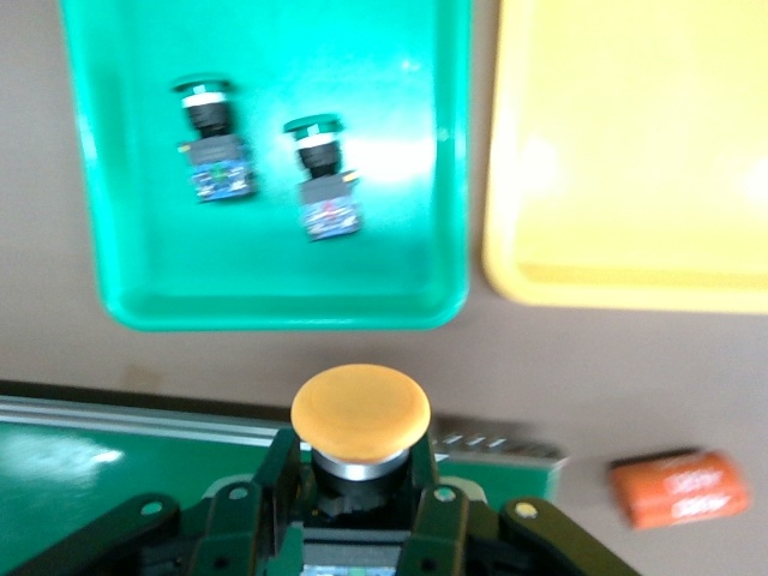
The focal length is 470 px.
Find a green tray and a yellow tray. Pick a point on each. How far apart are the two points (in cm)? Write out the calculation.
Green tray: pixel (396, 240), depth ≈ 33.5 cm
Yellow tray: pixel (624, 240), depth ≈ 33.5 cm
Difference across the image ≈ 16.5 cm
Depth difference = 33.5 - 33.5 = 0.0 cm
Straight-line distance = √(difference across the image² + depth difference²) = √(16.5² + 0.0²) = 16.5 cm
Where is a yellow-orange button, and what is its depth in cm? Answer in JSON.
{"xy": [360, 414], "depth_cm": 13.6}
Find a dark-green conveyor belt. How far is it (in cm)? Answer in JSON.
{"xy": [72, 468], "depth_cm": 29.1}
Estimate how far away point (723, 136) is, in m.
0.321
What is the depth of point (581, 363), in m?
0.355
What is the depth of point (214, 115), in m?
0.289
